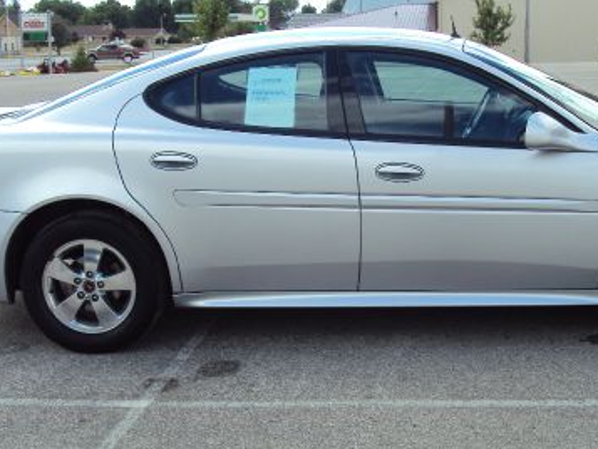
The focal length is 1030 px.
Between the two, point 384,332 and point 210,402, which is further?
point 384,332

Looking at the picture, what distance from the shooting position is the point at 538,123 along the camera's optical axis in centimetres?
489

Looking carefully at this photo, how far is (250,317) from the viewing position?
5.94m

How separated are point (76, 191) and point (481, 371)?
217 centimetres

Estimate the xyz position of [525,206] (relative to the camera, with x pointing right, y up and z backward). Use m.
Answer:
(1.10, 0.09, -4.91)

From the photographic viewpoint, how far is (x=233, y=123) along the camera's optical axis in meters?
5.20

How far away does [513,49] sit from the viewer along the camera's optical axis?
196ft

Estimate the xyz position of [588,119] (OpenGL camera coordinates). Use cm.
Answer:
(146, 53, -509)

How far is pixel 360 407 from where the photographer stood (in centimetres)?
446

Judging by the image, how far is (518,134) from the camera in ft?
16.4

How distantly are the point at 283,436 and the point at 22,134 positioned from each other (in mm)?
2191

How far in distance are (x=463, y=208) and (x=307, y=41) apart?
1206 mm

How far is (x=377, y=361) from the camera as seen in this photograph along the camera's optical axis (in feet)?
16.7

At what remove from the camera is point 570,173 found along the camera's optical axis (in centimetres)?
489

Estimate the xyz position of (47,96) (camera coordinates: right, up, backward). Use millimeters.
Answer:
(-6864, 3515, -29029)

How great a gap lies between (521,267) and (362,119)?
1076 millimetres

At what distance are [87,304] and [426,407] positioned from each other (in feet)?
6.15

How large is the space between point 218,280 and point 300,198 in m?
0.61

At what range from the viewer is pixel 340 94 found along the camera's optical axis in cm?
517
